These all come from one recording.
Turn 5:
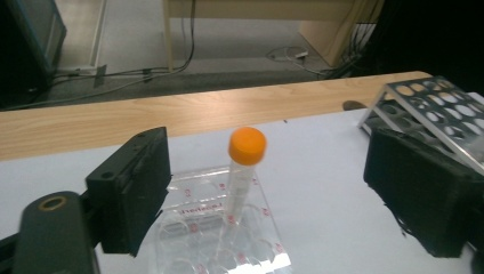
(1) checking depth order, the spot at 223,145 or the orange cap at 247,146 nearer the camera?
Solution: the orange cap at 247,146
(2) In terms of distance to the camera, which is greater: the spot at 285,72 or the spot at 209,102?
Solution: the spot at 285,72
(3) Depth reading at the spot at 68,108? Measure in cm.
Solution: 32.7 cm
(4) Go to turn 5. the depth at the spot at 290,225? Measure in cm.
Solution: 23.6 cm
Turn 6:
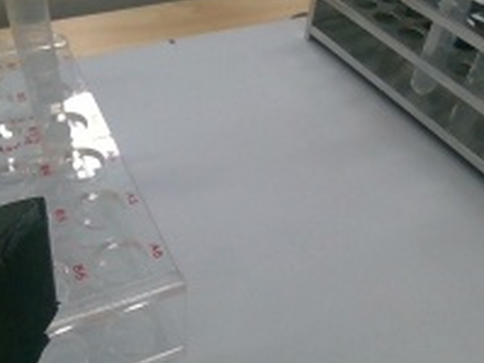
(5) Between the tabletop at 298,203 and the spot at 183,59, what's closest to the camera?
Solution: the tabletop at 298,203
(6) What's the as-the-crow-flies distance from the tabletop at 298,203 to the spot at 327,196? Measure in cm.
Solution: 1.8 cm
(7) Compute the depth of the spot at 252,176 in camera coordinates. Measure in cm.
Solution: 30.0 cm
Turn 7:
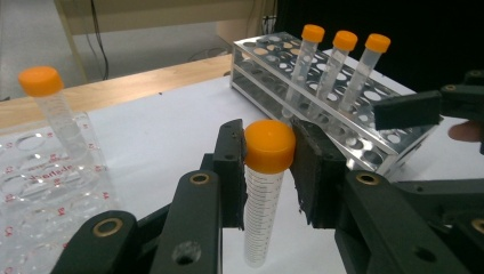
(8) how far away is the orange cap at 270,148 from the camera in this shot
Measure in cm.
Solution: 8.7 cm
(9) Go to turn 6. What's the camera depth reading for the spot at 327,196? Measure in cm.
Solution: 29.4 cm
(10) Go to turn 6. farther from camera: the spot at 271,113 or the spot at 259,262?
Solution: the spot at 271,113
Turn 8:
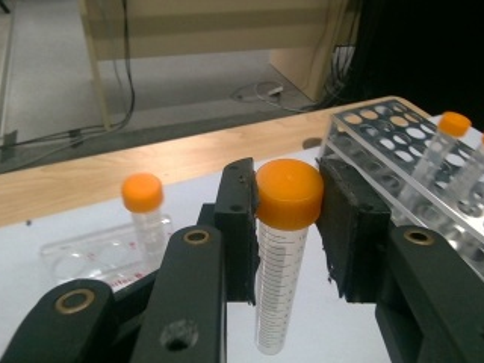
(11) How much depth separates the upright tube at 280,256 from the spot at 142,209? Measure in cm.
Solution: 7.2 cm
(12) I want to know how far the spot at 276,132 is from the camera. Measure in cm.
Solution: 47.6 cm
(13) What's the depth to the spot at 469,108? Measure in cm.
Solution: 105.8 cm
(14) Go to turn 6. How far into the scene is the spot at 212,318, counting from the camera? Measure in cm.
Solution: 22.9 cm
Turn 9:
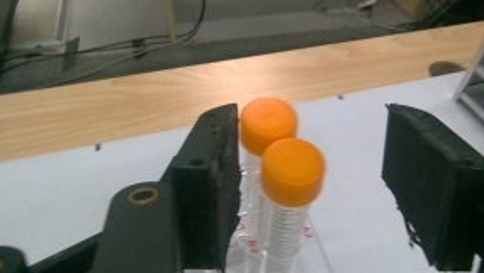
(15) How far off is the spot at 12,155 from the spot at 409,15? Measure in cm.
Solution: 185.5 cm
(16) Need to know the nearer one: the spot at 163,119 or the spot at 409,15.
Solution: the spot at 163,119
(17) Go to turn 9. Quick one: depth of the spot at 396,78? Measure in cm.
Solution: 36.9 cm
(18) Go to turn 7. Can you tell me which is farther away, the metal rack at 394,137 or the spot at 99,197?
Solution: the metal rack at 394,137
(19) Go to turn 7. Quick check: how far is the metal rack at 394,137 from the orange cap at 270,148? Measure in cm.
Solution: 18.8 cm
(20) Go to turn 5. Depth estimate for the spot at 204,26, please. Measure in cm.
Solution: 204.3 cm
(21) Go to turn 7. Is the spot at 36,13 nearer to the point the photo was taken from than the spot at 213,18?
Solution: no
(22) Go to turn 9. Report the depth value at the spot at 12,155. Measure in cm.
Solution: 30.0 cm
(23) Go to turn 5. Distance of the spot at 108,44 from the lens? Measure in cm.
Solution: 168.5 cm
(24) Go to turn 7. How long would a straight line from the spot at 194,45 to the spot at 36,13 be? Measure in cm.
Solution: 150.3 cm
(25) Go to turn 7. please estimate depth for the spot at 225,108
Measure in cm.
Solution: 34.8 cm
